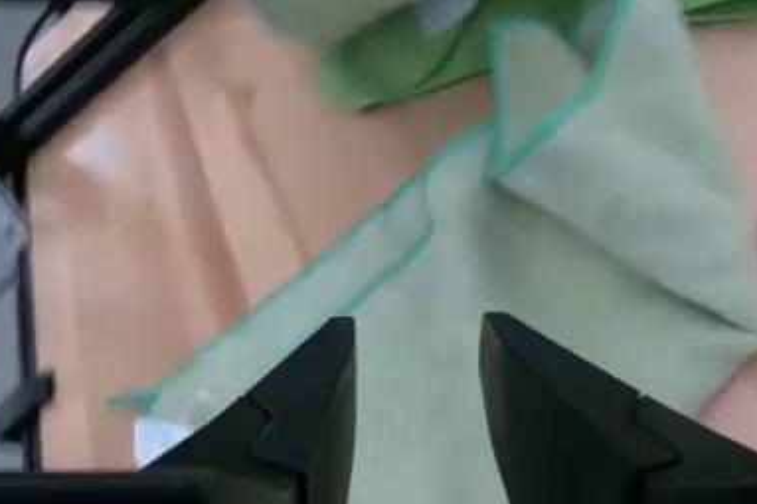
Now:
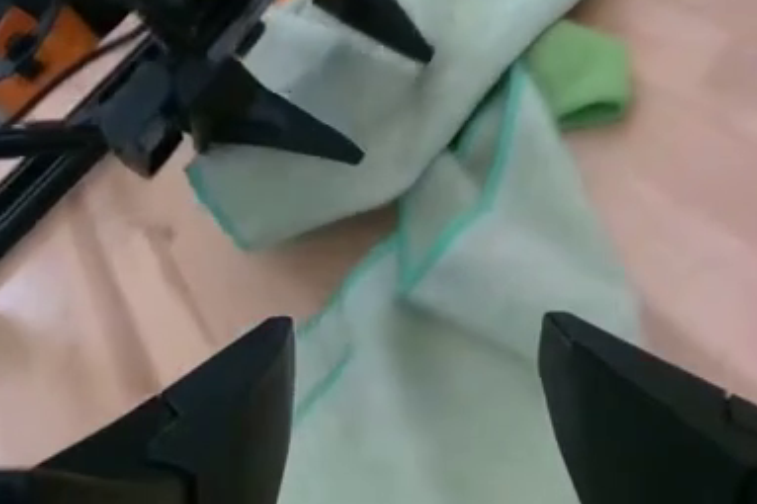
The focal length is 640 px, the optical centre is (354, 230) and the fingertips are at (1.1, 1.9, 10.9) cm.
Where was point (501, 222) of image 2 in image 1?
[605, 120]
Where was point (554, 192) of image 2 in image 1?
[671, 95]
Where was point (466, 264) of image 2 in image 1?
[565, 156]
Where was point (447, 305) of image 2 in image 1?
[541, 196]
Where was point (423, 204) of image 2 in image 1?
[526, 85]
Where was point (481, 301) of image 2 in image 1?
[579, 196]
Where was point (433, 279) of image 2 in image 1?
[527, 169]
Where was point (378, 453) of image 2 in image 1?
[449, 341]
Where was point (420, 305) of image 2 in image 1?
[511, 190]
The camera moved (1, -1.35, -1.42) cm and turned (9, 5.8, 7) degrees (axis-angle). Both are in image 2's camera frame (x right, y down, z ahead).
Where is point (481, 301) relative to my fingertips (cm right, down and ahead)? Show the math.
In image 1: (579, 196)
Lens distortion: small
Corrected for the turn = (579, 196) rotated by (-9, -5.8, -7) degrees = (509, 274)
Parallax in x = 509 - 481 = 28 px
Pixels from centre = 509 - 354 = 155 px
Depth = (focal length × move right - pixels from centre × move ahead) / parallax = (640 × 1 - 155 × (-1.42)) / 28 = (640 - (-220.1)) / 28 = 860.1 / 28 = 30.7 cm
Right of the camera = (x - centre x) × depth / focal length = (481 - 354) × 30.7 / 640 = 6.1 cm
Down from the camera = (y - centre y) × depth / focal length = (301 - 230) × 30.7 / 640 = 3.4 cm
Offset = (right, down, depth) - fingertips = (6.1, 3.4, 30.7) - (1.1, 1.9, 10.9) = (5.0, 1.5, 19.8) cm
Between the fingers? no
